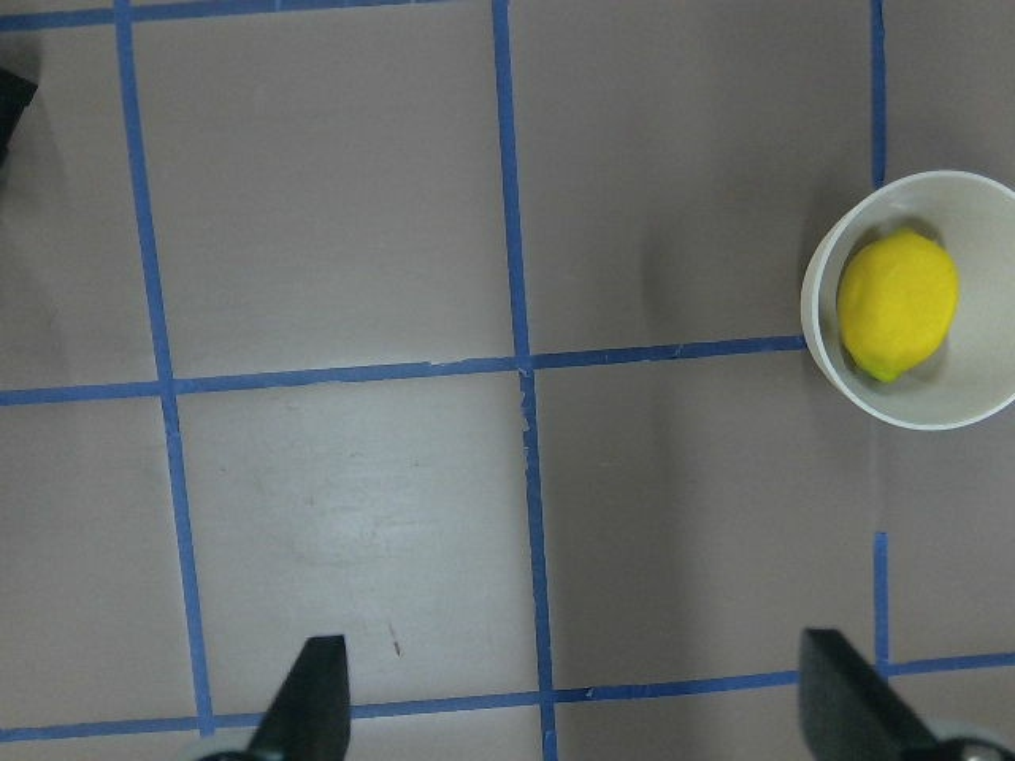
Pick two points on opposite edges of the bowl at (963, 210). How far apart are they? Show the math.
Actual size ≈ 14.5 cm
Opposite edges: (907, 176), (907, 427)
Size in pixels = 427 − 176 = 251 px
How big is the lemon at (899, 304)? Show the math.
Actual size ≈ 7.6 cm
Opposite edges: (862, 249), (932, 353)
Size in pixels = √((932 − 862)² + (353 − 249)²) = 125 px
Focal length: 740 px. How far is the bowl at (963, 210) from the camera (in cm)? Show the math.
Depth = focal length × actual size ÷ size in pixels = 740 × 14.5 ÷ 251 = 42.7 cm
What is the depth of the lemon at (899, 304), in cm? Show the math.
Depth = focal length × actual size ÷ size in pixels = 740 × 7.6 ÷ 125 = 45.0 cm
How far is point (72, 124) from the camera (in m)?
0.470
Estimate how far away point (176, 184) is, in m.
0.475
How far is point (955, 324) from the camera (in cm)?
48.5
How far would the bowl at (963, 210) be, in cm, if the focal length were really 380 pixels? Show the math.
Depth = focal length × actual size ÷ size in pixels = 380 × 14.5 ÷ 251 = 22.0 cm
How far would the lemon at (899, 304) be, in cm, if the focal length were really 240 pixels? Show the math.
Depth = focal length × actual size ÷ size in pixels = 240 × 7.6 ÷ 125 = 14.6 cm
